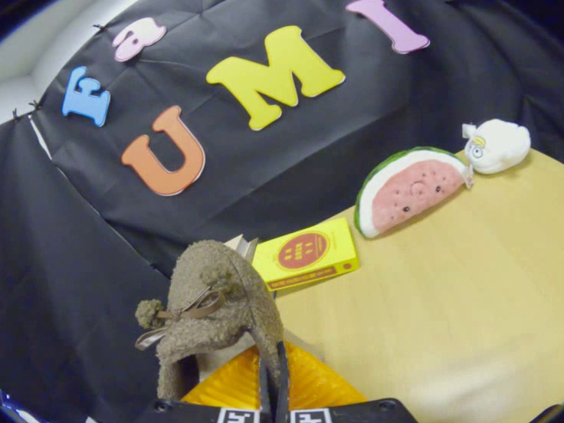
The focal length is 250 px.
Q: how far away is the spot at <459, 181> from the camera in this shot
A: 0.461 metres
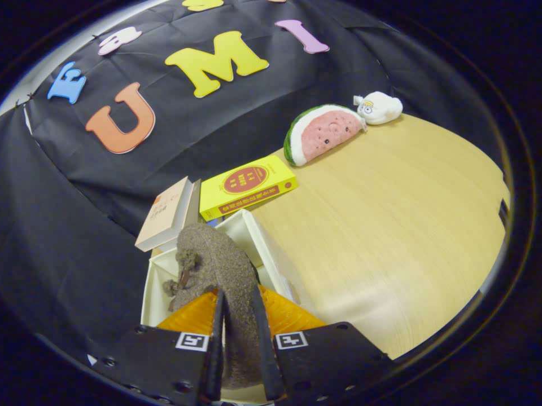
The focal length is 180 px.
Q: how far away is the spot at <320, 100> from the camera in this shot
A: 0.713 metres
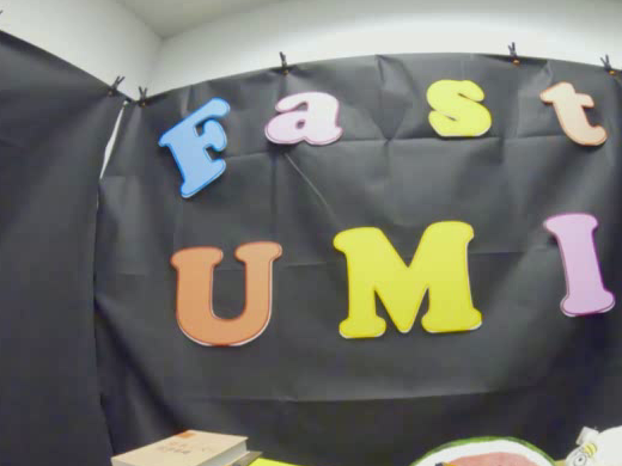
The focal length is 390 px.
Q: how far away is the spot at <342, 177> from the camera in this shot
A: 1.063 metres
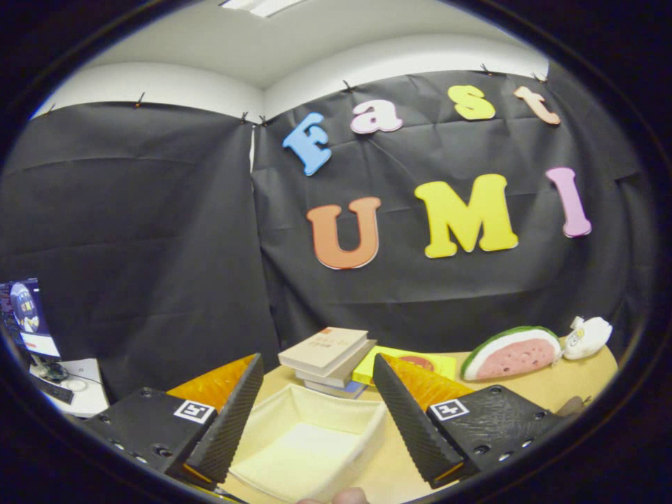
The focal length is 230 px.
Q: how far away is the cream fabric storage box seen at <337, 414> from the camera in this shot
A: 0.314 metres
